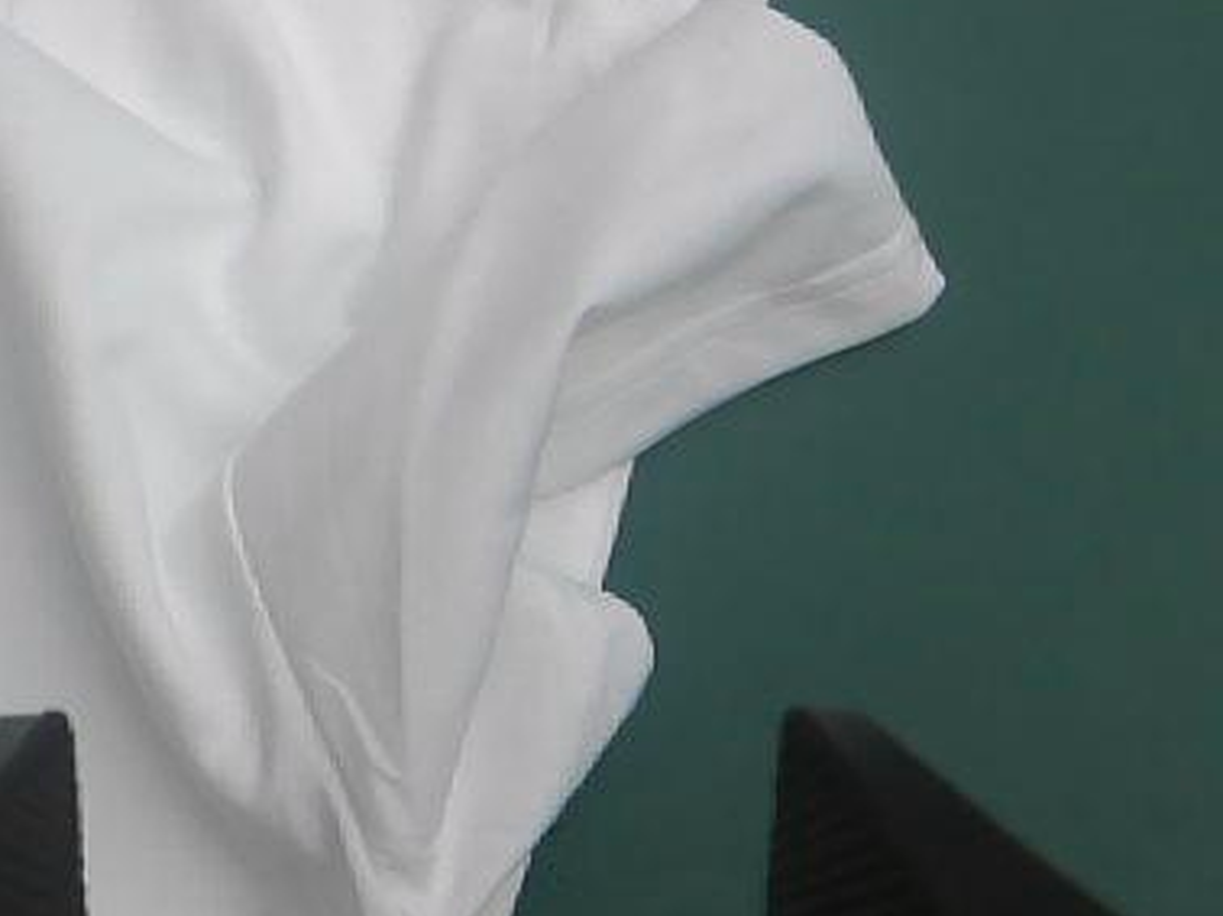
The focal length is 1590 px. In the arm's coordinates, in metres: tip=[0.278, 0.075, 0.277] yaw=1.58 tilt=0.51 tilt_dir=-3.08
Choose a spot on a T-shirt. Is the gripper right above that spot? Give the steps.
T-shirt: at (661, 257)
Going straight down, the gripper lands at: (428, 728)
Gap right in the image: about 0.041 m
Gap up in the image: about 0.085 m
Image right, in the arm's axes = (cos(yaw), sin(yaw)) = (cos(1.58), sin(1.58)) = (-0.009, 1.000)
Image up, in the arm's axes = (-sin(yaw), cos(yaw)) = (-1.000, -0.009)
Move = gap right * image right + gap up * image up = 0.041 * (-0.009, 1.000) + 0.085 * (-1.000, -0.009) = (-0.085, 0.040) m
Target = tip + move = (0.278, 0.075) + (-0.085, 0.040) = (0.193, 0.115) m
Distance to move = sqrt((-0.085)^2 + 0.040^2) = 0.094 m
Lined up (within 0.02 m)? 0.094 >= 0.02, so no
